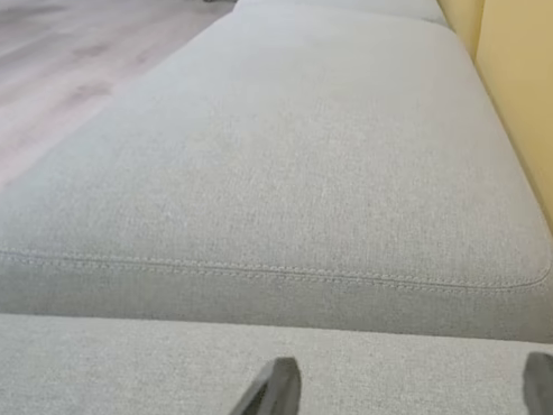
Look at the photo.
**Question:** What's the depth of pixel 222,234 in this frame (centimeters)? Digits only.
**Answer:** 50

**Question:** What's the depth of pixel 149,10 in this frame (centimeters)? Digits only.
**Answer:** 315

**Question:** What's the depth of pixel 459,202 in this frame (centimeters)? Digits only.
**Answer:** 53

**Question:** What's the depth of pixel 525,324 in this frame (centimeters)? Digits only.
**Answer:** 45

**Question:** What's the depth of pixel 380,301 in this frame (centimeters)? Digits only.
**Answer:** 45

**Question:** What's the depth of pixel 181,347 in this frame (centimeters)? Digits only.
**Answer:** 34

